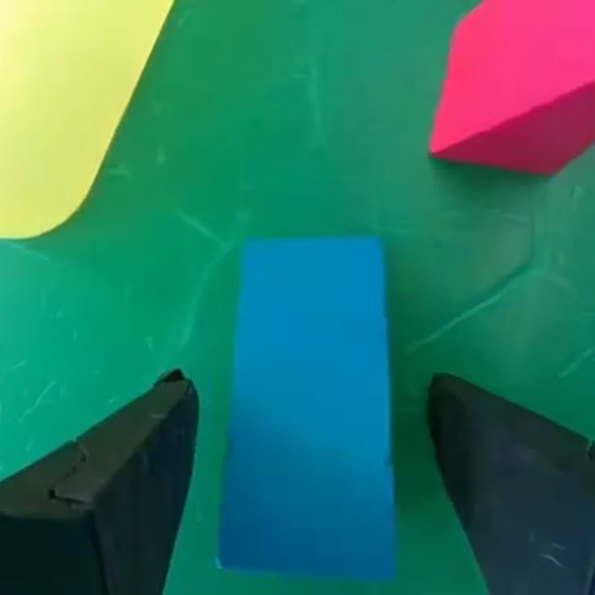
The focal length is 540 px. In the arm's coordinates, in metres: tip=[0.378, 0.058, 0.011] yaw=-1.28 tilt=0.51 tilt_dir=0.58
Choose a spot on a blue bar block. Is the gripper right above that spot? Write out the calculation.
Blue bar block: pixel (308, 405)
Going straight down, the gripper lands at: (316, 395)
Offset right in the picture: about -0.001 m
Offset up in the picture: about -0.002 m
Picture right, in the arm's axes = (cos(yaw), sin(yaw)) = (cos(-1.28), sin(-1.28)) = (0.287, -0.958)
Picture up, in the arm's axes = (-sin(yaw), cos(yaw)) = (0.958, 0.287)
Move = offset right * picture right + offset up * picture up = -0.001 * (0.287, -0.958) + (-0.002) * (0.958, 0.287) = (-0.002, 0.000) m
Goal = tip + move = (0.378, 0.058) + (-0.002, 0.000) = (0.376, 0.058) m
Length of the move = sqrt((-0.002)^2 + 0.000^2) = 0.002 m
Lined up (within 0.02 m)? 0.002 < 0.02, so yes
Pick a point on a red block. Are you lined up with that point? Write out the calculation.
Red block: pixel (561, 75)
Going straight down, the gripper lands at: (316, 395)
Offset right in the picture: about 0.038 m
Offset up in the picture: about 0.045 m
Picture right, in the arm's axes = (cos(yaw), sin(yaw)) = (cos(-1.28), sin(-1.28)) = (0.287, -0.958)
Picture up, in the arm's axes = (-sin(yaw), cos(yaw)) = (0.958, 0.287)
Move = offset right * picture right + offset up * picture up = 0.038 * (0.287, -0.958) + 0.045 * (0.958, 0.287) = (0.054, -0.023) m
Goal = tip + move = (0.378, 0.058) + (0.054, -0.023) = (0.432, 0.035) m
Length of the move = sqrt(0.054^2 + (-0.023)^2) = 0.059 m
Lined up (within 0.02 m)? 0.059 >= 0.02, so no
